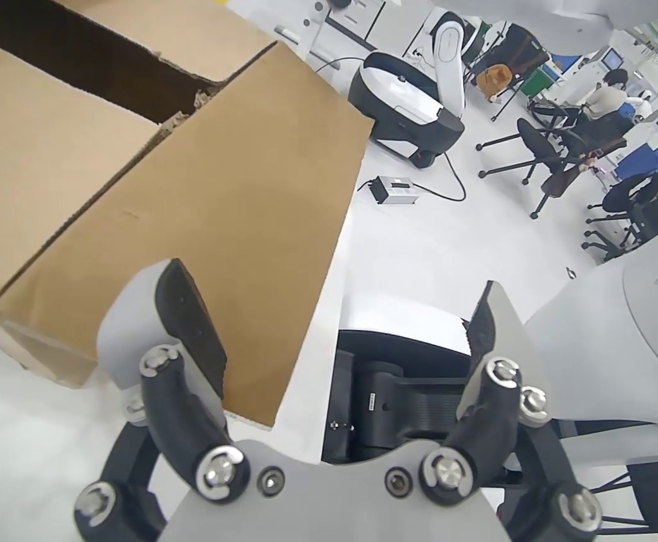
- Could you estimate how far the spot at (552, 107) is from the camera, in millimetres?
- Along the camera's viewing axis, the spot at (552, 107) is 3589 millimeters out.
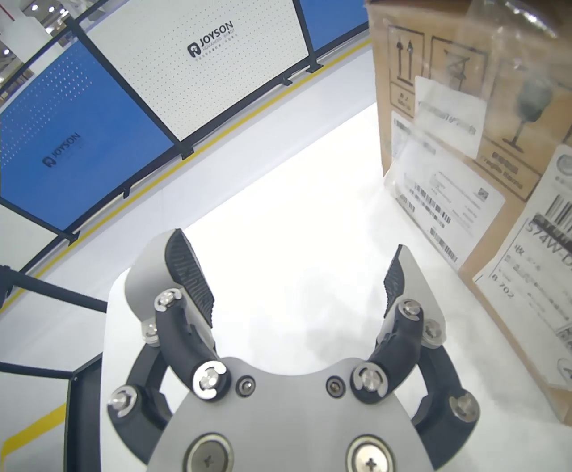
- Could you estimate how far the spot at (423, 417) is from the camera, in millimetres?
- Along the camera's viewing axis, the spot at (423, 417) is 63 millimeters out.
